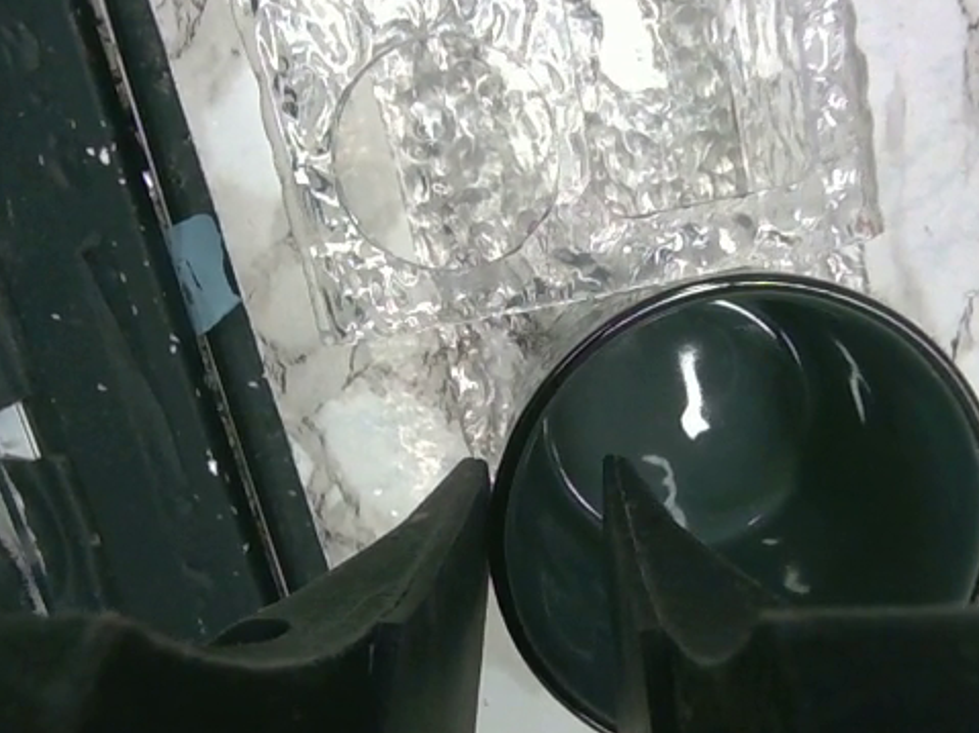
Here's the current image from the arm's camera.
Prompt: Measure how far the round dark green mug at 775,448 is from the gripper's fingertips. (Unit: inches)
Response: 2.8 in.

